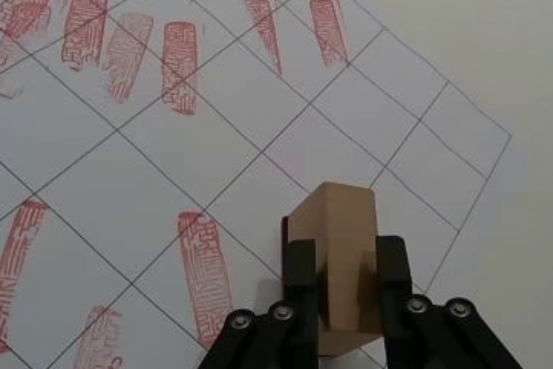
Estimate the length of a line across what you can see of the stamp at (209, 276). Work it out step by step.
Real size ≈ 1.3 cm
Edge pixels: (186, 281), (227, 274)
Size in pixels = √((227 - 186)² + (281 - 274)²) = 42 px
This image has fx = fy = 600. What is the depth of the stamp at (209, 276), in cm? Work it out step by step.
Depth = focal length · real size / size in pixels = 600 · 1.3 / 42 = 18.6 cm
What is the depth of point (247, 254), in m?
0.203
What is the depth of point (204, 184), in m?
0.209
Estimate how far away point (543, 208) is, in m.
0.271
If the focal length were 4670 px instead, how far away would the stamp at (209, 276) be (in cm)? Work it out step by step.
Depth = focal length · real size / size in pixels = 4670 · 1.3 / 42 = 144.5 cm
